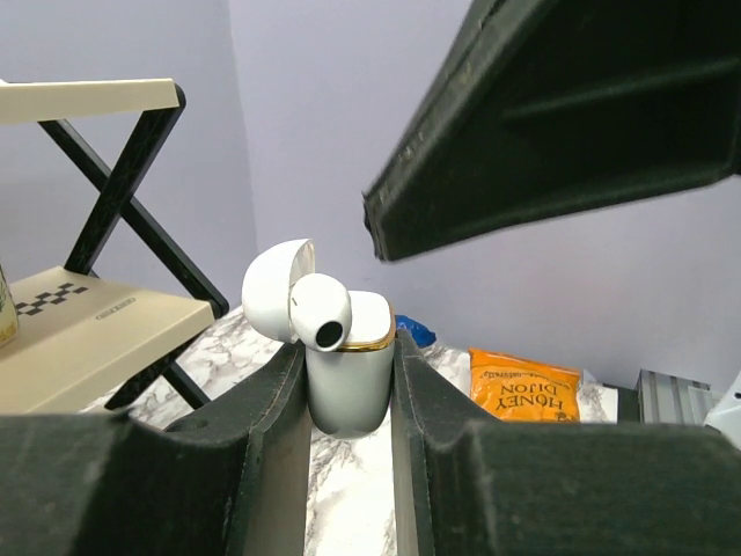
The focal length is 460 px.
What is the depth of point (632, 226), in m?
0.63
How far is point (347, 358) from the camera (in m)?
0.11
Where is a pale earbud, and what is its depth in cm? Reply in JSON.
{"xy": [320, 307], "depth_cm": 9.9}
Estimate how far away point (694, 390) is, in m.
0.67
